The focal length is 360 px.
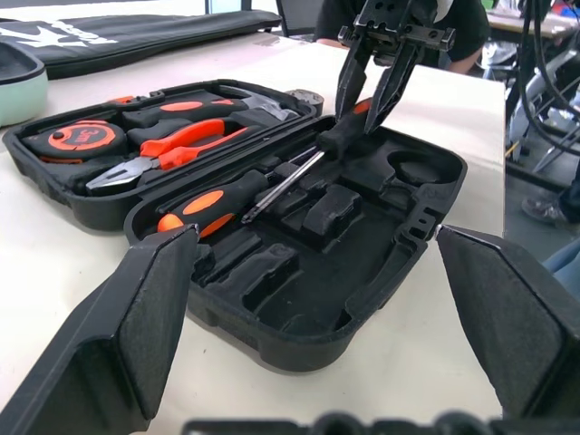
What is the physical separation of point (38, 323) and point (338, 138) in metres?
0.21

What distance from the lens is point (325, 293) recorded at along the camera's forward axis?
18.3cm

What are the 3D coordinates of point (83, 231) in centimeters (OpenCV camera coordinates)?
(-12.2, 0.7, 21.2)

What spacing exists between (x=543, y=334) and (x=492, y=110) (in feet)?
1.77

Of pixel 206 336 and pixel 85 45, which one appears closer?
pixel 206 336

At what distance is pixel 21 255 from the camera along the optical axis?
0.624ft

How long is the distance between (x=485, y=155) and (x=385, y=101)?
0.541 feet

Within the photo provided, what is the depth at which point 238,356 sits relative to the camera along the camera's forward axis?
0.16 metres

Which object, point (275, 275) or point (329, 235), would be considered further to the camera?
point (329, 235)

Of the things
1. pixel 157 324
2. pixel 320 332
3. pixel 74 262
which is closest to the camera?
pixel 157 324

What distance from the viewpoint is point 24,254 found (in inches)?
7.51

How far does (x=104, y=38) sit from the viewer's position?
0.53 meters

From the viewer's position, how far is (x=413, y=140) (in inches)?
12.29

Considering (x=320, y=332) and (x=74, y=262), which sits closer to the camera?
(x=320, y=332)

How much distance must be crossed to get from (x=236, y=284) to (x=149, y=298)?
9.7 centimetres

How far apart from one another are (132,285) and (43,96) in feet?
1.16

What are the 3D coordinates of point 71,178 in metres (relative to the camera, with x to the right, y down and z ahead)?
(-0.134, -0.025, 0.218)

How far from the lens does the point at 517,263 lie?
0.07 metres

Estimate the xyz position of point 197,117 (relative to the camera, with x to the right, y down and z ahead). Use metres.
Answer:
(-0.082, -0.091, 0.318)

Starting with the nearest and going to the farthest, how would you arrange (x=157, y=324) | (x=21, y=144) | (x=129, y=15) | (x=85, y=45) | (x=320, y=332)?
(x=157, y=324)
(x=320, y=332)
(x=21, y=144)
(x=85, y=45)
(x=129, y=15)

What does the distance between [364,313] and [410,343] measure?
0.04 m

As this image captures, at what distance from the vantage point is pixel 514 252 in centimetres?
7.6

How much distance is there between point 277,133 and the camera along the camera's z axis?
30.1 cm
